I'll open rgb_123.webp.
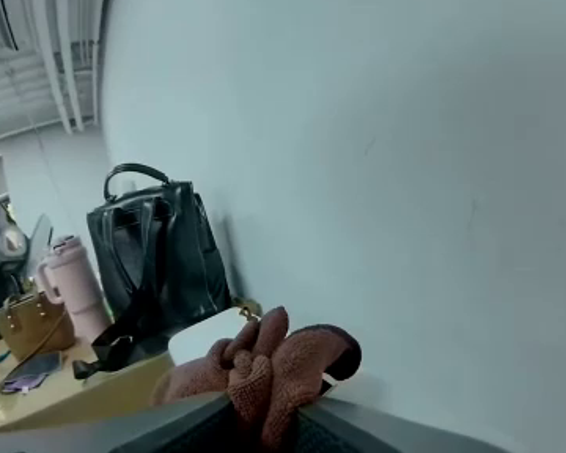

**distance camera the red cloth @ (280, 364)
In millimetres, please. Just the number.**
94

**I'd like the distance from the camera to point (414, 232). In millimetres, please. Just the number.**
221

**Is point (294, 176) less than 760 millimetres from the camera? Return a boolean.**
true

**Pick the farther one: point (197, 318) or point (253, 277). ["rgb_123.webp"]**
point (253, 277)

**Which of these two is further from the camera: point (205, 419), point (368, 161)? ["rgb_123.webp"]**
point (368, 161)

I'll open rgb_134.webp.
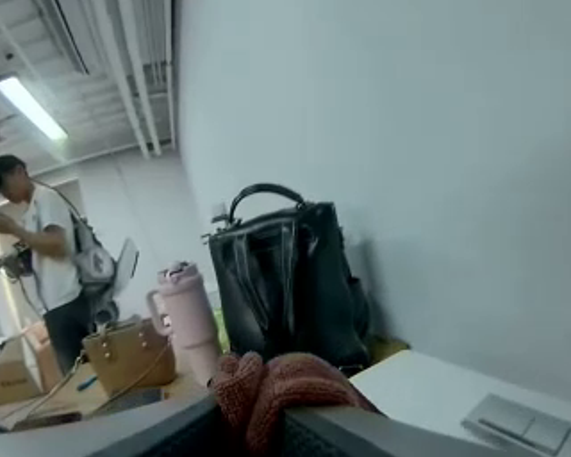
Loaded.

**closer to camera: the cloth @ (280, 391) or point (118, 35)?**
cloth @ (280, 391)

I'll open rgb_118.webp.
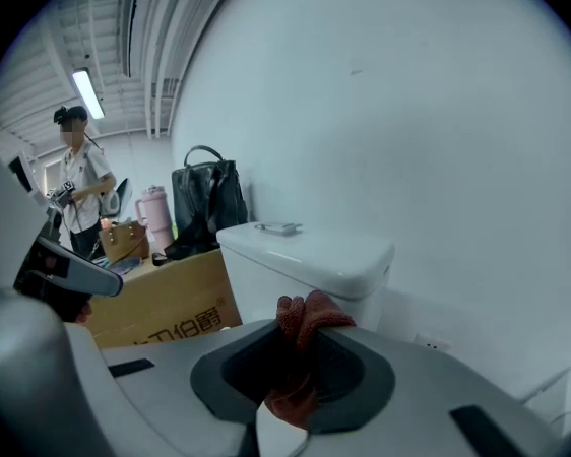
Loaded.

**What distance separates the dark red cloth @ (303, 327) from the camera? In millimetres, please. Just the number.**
86

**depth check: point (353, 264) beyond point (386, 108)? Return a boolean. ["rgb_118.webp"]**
false

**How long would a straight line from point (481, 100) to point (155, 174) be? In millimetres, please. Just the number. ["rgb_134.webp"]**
4013

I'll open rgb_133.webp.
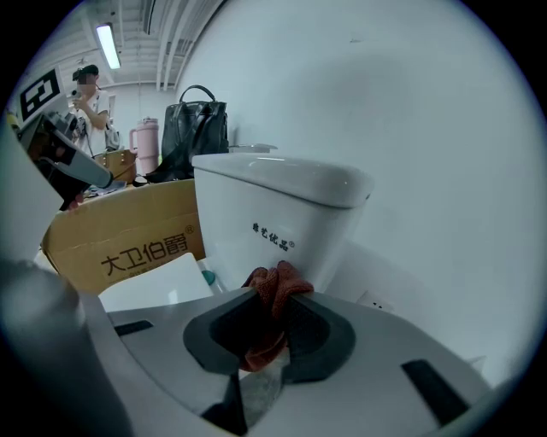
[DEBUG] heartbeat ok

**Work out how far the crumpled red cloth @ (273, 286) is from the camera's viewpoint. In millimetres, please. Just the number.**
96

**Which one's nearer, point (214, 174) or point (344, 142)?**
point (214, 174)

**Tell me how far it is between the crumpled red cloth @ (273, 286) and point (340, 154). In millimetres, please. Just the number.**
271

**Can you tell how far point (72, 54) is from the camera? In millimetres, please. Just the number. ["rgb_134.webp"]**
1570

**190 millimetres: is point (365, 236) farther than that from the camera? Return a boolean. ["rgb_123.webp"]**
true

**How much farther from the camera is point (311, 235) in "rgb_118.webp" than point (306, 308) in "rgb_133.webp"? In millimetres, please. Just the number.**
169

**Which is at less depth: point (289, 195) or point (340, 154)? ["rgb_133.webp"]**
point (289, 195)

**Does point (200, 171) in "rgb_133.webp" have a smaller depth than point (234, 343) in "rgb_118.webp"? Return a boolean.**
false

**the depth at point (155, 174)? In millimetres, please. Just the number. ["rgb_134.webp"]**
3621

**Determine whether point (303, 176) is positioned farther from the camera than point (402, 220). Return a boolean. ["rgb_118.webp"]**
true

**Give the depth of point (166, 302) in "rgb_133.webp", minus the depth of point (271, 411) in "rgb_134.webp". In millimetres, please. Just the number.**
137

